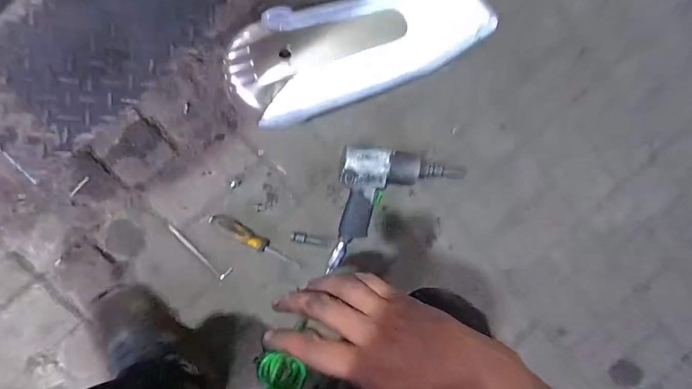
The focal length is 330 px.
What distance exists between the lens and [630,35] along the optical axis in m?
0.683

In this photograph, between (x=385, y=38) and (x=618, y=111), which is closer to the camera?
(x=385, y=38)

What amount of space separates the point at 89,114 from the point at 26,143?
4.00 inches

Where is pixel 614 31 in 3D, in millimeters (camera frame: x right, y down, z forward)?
(579, -351, 707)

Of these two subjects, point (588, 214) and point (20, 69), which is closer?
point (20, 69)

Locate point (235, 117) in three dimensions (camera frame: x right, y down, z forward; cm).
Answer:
(-20.1, -14.0, 59.7)

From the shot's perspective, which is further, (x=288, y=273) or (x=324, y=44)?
(x=288, y=273)

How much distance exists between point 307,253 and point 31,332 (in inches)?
19.78

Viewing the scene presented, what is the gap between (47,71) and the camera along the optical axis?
20.86 inches

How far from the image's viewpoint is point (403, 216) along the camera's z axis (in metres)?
0.659

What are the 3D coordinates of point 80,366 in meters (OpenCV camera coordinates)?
(-0.476, 0.308, 0.590)

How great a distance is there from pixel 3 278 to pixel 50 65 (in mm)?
372

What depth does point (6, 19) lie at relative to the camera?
0.519m

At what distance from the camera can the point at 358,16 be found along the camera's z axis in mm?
536

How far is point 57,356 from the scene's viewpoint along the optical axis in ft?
1.930

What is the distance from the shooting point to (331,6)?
1.806ft

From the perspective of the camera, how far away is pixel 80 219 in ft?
1.884

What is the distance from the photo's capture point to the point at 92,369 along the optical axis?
589 millimetres

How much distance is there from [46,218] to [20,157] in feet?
0.354

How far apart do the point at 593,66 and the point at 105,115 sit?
1.019m

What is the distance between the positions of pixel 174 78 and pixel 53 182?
0.267 m

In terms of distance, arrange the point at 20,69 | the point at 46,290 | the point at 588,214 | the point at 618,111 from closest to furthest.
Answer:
the point at 20,69 → the point at 46,290 → the point at 618,111 → the point at 588,214

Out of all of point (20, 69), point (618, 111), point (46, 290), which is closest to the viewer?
point (20, 69)
